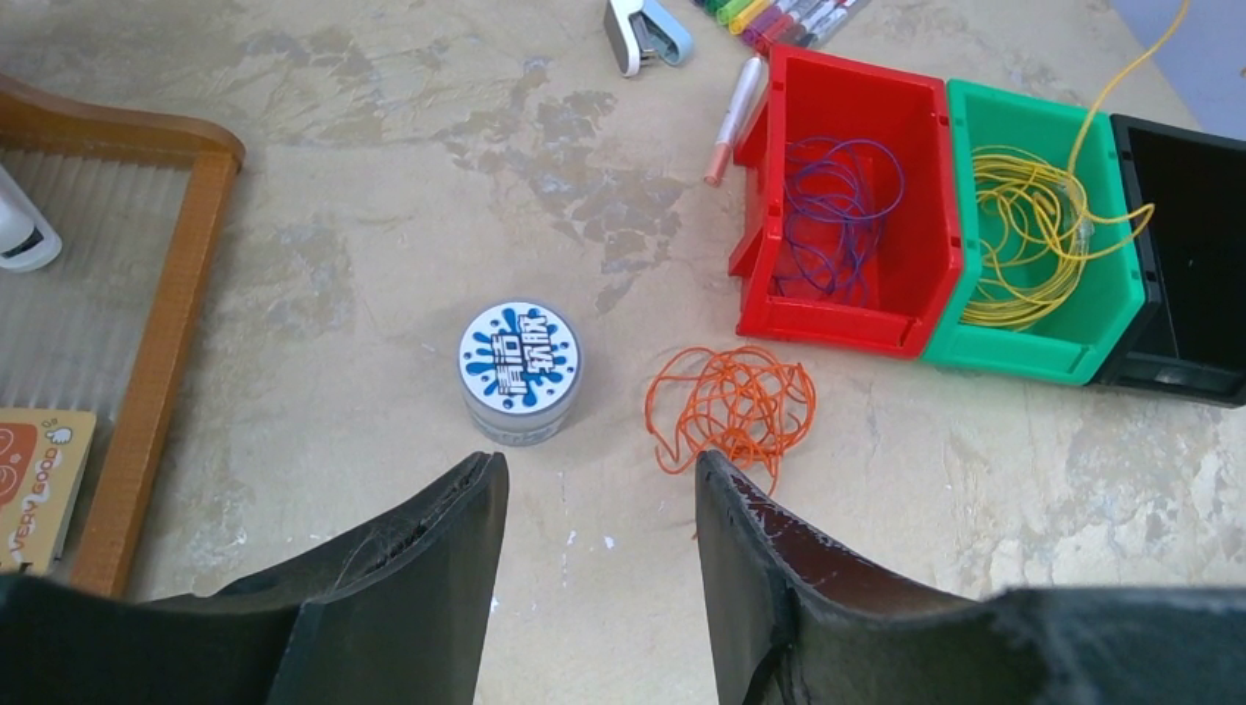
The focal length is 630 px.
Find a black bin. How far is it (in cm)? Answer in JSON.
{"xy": [1196, 165], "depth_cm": 45.1}
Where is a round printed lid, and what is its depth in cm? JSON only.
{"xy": [516, 348], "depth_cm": 31.6}
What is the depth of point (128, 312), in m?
0.354
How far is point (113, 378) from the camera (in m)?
0.339
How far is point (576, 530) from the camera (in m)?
0.361
